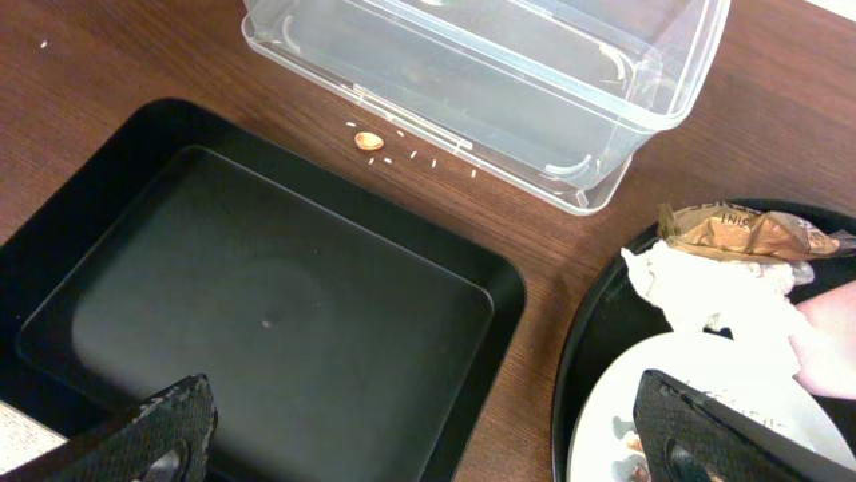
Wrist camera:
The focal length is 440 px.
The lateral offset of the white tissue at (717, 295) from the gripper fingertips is 183 mm right.
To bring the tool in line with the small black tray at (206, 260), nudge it left.
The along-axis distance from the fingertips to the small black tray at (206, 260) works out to 176 mm.
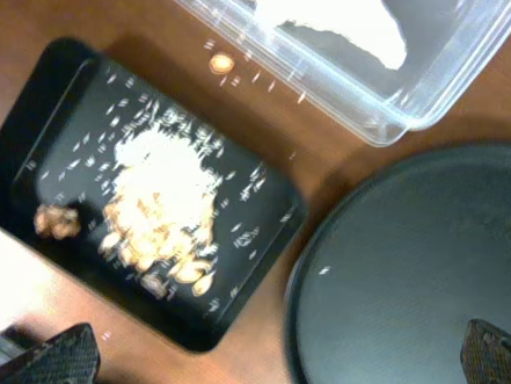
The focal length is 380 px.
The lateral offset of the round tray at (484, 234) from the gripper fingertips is 199 mm right.
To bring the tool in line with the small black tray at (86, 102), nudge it left.
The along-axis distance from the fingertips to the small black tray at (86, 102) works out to 303 mm.
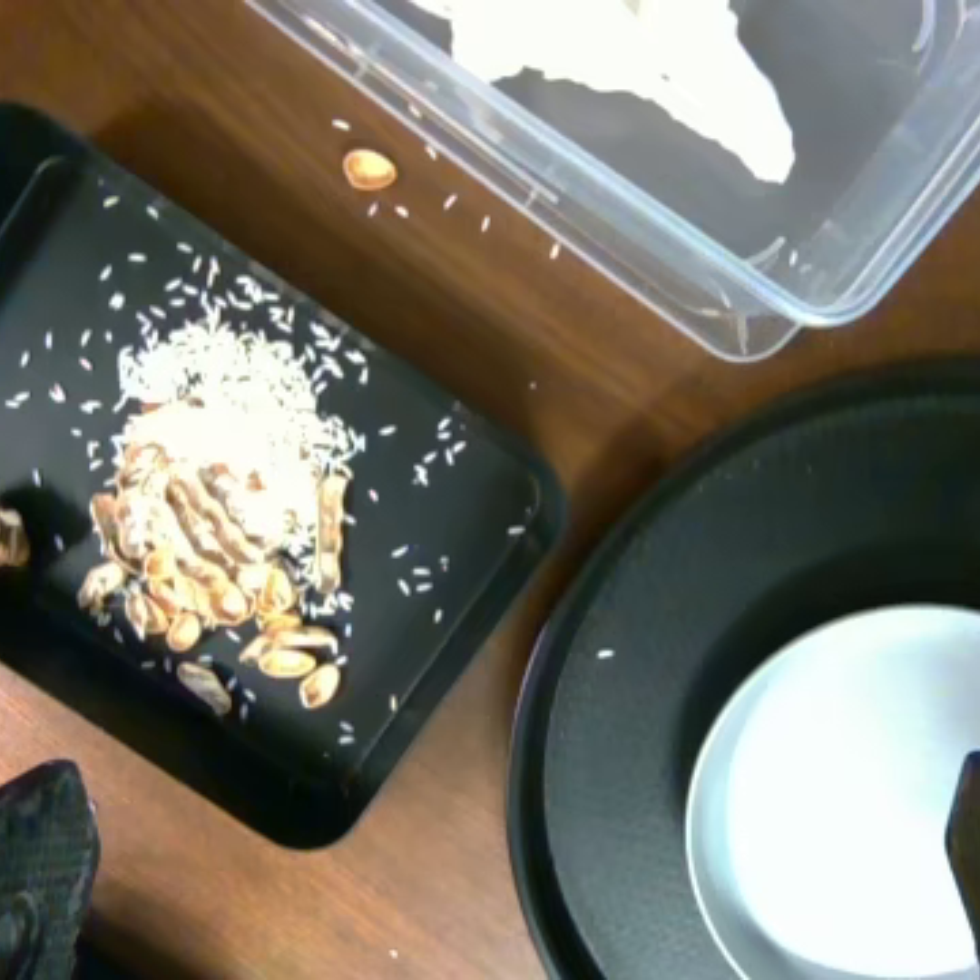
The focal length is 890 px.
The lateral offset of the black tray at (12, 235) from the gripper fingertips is 217 mm left.
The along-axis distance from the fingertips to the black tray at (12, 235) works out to 304 mm.
